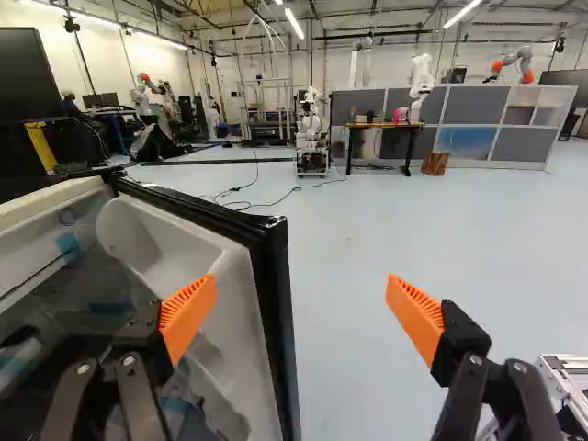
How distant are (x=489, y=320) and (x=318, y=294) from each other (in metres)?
0.863

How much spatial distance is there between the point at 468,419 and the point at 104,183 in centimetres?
62.0

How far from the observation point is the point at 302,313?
1.117 m

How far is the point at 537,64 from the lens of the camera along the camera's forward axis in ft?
19.892

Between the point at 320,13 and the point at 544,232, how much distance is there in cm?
812.2

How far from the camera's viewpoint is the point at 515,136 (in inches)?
127.61

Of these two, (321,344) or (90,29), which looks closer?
(321,344)

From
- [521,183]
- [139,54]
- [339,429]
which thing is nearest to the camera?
[339,429]

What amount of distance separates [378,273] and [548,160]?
4.088 meters

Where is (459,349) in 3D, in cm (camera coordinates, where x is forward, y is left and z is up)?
(11.0, -7.9, -6.1)

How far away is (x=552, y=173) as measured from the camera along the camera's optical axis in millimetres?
3348

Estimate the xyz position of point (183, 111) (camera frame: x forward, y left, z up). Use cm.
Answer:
(747.7, 413.5, 407.3)

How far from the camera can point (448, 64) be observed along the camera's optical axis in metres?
6.476

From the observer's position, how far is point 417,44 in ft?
21.053

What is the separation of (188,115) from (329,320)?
8.823 metres

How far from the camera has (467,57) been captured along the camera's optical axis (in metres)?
6.341

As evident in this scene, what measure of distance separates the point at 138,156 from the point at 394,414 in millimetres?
6021

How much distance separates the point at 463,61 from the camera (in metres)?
6.363

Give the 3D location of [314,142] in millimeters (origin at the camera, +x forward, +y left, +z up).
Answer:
(3115, -158, 1238)

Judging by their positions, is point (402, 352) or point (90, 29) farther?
point (90, 29)

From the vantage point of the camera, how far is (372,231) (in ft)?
6.199

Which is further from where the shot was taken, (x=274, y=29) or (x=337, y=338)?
(x=274, y=29)

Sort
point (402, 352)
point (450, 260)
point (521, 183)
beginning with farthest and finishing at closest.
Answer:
point (521, 183), point (450, 260), point (402, 352)
